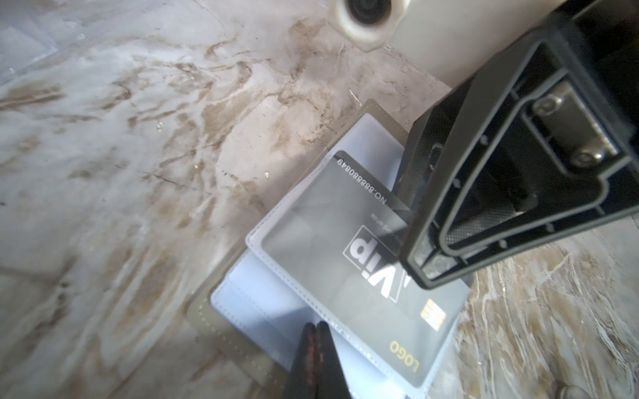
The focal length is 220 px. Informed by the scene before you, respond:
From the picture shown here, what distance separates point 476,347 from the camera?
137 mm

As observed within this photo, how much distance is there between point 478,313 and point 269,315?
0.459ft

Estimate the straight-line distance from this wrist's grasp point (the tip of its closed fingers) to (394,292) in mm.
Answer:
38

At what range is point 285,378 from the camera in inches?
3.61

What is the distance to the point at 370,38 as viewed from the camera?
0.334 ft

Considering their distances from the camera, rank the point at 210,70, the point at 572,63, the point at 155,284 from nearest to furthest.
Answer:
the point at 572,63 → the point at 155,284 → the point at 210,70

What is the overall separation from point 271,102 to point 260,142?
0.034 meters

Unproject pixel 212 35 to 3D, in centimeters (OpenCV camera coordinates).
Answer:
(-7.0, -11.0, 15.3)

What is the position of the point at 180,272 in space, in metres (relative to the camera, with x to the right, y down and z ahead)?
(-0.057, 0.025, 0.094)

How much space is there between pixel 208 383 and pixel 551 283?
0.266 metres

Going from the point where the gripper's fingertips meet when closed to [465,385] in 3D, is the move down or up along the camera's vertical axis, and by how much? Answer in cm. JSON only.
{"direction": "down", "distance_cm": 4.2}

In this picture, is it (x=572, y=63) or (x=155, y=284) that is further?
(x=155, y=284)

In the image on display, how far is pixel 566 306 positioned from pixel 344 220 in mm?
229

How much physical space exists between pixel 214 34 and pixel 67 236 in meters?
0.142

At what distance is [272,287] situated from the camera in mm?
96

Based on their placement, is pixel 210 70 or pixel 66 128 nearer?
pixel 66 128

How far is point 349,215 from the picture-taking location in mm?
102

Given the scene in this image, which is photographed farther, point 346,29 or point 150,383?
point 346,29

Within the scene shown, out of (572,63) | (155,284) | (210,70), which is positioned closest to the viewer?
(572,63)

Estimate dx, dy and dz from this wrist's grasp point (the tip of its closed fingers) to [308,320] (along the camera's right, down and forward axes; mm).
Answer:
(-3, -6, 1)

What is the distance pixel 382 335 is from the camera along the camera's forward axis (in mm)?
90

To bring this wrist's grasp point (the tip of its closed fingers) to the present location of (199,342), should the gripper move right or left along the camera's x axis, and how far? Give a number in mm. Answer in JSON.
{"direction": "left", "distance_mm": 45}

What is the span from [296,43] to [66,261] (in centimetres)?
19.2

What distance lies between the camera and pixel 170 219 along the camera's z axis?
10.1cm

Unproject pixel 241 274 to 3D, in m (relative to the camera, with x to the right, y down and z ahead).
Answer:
(-0.031, 0.026, 0.095)

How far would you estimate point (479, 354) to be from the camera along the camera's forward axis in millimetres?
136

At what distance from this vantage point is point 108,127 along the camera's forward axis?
106 millimetres
